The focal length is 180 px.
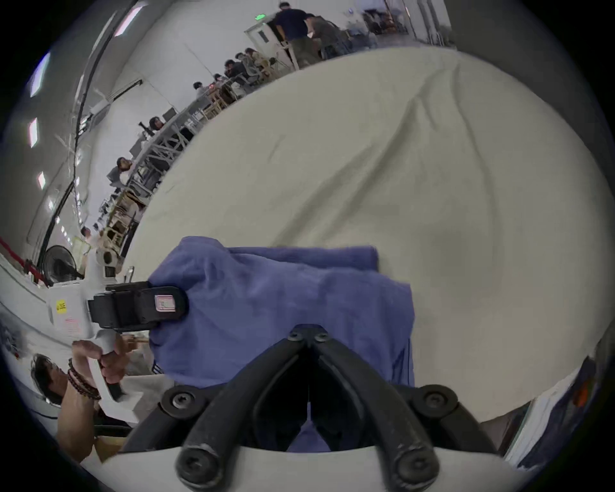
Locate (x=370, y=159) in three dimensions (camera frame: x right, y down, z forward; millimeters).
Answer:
(87, -122, 226)

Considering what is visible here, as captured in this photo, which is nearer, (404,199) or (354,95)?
(404,199)

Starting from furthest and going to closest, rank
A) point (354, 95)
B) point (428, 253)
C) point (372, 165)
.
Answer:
point (354, 95), point (372, 165), point (428, 253)

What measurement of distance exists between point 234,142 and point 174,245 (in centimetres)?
35.9

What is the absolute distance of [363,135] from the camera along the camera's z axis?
256 millimetres

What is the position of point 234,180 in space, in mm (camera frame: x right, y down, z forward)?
(-160, -144, 361)

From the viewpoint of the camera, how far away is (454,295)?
4.90 inches

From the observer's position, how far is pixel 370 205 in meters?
0.197

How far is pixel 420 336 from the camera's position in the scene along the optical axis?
125mm

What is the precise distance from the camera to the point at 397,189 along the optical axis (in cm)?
19.1

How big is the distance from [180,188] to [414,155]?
709 millimetres

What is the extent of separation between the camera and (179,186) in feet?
1.858

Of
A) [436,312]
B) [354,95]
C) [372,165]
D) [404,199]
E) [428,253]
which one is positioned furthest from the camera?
[354,95]

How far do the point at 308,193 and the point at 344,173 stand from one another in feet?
0.188

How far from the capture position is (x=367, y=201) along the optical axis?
201mm

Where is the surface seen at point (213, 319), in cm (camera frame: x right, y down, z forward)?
(-11.1, 8.6, 18.5)

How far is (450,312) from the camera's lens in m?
0.121

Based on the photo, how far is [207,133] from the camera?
0.830 metres

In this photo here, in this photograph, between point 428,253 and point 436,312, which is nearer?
point 436,312

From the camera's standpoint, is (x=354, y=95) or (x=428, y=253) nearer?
(x=428, y=253)

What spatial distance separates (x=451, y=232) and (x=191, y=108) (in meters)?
2.763

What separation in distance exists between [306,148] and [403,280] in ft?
0.894

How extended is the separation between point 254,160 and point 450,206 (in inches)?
14.59
